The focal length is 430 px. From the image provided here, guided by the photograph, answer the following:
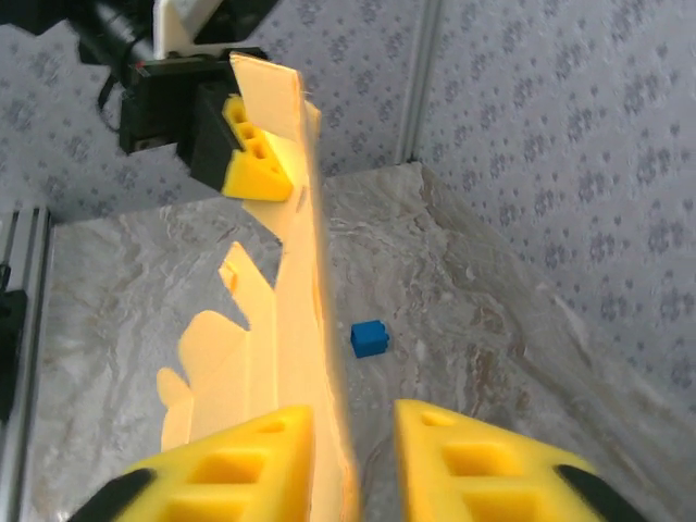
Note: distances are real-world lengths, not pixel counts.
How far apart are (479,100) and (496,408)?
1.725 ft

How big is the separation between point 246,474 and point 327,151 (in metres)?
0.879

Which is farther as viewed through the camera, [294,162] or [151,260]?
[151,260]

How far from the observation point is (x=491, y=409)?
0.507m

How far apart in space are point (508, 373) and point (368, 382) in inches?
7.22

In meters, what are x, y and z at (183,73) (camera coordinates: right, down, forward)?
(-0.093, -0.105, 0.236)

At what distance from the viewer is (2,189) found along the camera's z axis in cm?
69.3

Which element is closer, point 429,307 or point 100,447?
point 100,447

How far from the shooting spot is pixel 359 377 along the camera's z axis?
52.8 cm

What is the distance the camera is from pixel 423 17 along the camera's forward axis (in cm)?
79.4

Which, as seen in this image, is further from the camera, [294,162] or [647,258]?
[647,258]

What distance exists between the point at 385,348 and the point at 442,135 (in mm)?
512

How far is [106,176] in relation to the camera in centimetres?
75.0

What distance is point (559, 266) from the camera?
0.669m

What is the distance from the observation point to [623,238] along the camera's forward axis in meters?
0.561

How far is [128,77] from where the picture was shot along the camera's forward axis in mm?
268

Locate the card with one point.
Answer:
(285, 294)

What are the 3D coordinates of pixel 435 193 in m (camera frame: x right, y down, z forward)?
(0.172, -0.137, 0.852)
